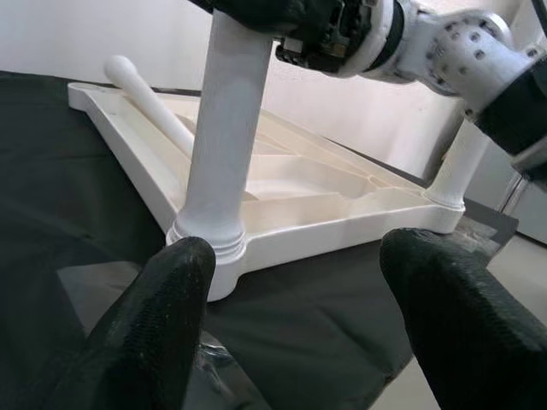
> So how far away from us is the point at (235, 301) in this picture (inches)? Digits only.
10.1
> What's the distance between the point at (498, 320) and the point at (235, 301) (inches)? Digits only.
8.5
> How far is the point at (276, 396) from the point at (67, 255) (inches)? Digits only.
7.0
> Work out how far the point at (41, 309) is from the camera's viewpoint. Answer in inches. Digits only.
8.1
